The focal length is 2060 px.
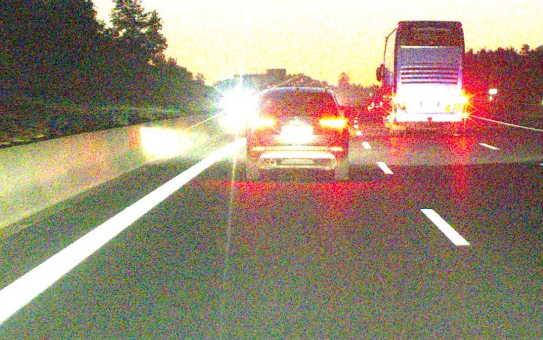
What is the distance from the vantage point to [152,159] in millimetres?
40024

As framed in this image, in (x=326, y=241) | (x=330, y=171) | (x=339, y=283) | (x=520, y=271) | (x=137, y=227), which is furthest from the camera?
(x=330, y=171)

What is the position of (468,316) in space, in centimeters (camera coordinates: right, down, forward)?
(139, 103, 1454)

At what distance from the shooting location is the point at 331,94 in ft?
109

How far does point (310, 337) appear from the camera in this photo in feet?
42.8

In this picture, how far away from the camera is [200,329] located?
44.2ft

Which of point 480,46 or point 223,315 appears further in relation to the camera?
point 480,46

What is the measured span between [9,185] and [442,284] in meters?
7.53

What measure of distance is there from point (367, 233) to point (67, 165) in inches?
259

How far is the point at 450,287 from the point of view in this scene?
649 inches

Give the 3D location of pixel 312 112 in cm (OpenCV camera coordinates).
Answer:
(65, -91, 3301)

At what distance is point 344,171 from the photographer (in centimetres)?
3334

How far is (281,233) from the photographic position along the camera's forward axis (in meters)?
22.4

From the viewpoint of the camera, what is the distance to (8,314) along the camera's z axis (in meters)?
14.2

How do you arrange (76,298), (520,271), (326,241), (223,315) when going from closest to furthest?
(223,315)
(76,298)
(520,271)
(326,241)

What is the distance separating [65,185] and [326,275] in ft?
33.5

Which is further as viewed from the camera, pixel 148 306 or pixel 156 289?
pixel 156 289

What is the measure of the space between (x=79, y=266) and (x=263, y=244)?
10.9 ft

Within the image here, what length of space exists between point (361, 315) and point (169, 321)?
1.40 m

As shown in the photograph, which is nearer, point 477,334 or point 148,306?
point 477,334

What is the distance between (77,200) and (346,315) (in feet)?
44.3

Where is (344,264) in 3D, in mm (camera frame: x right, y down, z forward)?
(659, 844, 18611)

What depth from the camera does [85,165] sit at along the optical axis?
98.0 feet
